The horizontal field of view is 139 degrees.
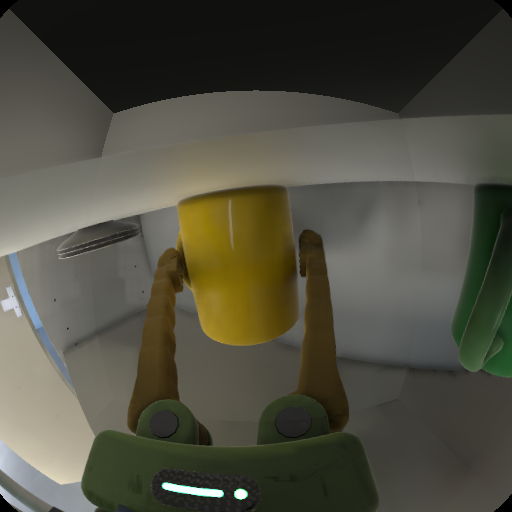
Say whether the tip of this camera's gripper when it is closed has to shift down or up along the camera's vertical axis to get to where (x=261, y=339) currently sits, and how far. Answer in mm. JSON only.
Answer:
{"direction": "down", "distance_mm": 56}

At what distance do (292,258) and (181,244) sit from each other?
100 mm

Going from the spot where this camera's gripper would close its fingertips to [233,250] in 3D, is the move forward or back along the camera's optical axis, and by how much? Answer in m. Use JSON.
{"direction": "back", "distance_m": 0.063}

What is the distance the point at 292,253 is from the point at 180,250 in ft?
0.338

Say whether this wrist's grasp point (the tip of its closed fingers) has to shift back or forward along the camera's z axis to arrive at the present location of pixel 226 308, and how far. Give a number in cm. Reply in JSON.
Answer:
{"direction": "back", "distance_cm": 5.3}

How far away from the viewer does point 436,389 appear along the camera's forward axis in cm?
14.1

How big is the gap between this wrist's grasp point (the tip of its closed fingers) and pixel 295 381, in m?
0.172

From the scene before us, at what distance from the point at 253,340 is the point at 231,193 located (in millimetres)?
88

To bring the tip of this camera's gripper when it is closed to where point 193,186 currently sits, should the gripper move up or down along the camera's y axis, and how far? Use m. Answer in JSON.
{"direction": "up", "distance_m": 0.018}

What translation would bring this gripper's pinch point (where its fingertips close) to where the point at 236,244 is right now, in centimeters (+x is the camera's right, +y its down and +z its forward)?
(0.3, -0.2, -6.4)

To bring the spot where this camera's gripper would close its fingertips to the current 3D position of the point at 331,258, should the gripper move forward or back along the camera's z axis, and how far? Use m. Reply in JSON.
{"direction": "forward", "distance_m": 0.044}

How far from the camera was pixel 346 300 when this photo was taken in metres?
0.220

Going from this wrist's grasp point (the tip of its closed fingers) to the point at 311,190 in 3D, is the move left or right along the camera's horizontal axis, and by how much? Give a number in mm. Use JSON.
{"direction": "right", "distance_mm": 71}

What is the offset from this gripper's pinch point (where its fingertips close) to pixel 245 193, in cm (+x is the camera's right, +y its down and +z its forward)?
(0.8, -2.8, -6.9)

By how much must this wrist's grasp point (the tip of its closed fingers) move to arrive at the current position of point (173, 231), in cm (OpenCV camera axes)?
(-13.6, -4.1, 18.8)

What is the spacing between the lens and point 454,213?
12.9 centimetres

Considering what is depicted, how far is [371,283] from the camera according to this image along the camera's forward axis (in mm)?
198

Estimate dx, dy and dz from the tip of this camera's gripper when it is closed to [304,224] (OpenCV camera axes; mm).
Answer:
(66, -30, 49)

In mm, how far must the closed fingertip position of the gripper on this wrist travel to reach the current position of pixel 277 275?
60

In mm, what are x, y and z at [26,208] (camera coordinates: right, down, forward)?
(-32, -7, 16)
